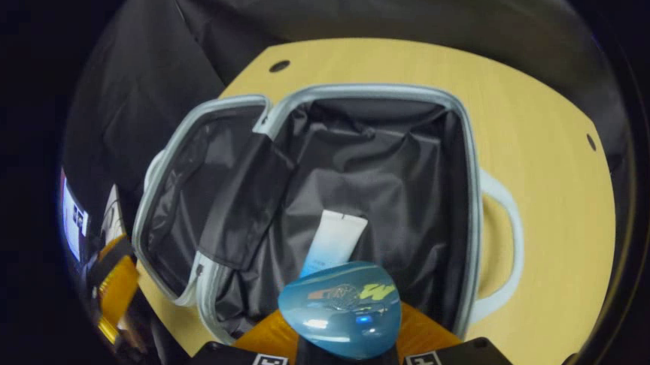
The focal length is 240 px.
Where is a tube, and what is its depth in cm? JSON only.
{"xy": [332, 241], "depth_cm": 23.9}
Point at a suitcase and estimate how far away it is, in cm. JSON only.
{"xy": [472, 215], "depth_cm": 16.6}
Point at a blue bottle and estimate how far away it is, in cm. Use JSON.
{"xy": [340, 312], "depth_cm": 8.1}
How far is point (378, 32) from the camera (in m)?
0.479
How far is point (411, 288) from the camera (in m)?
0.203
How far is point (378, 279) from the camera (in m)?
0.095
